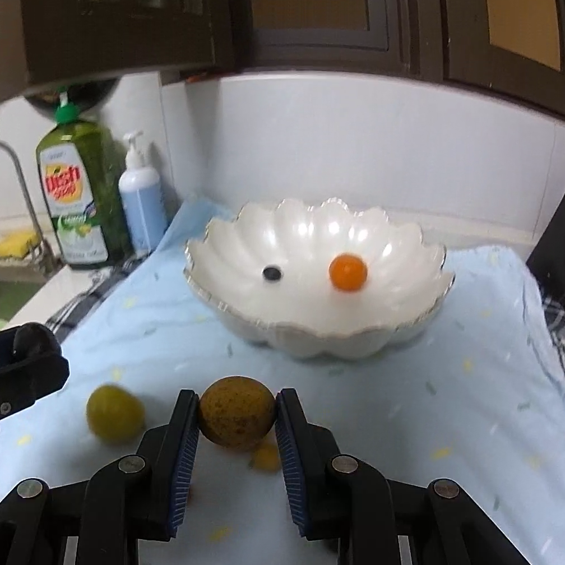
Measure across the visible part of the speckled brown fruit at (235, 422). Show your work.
True size ~ 2.5 cm
Opposite edges: (232, 449), (241, 376)
Apparent size = sqrt((241 - 232)**2 + (449 - 376)**2) = 74 px
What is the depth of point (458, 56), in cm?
33.2
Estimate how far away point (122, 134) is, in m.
0.47
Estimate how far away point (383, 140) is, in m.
0.40
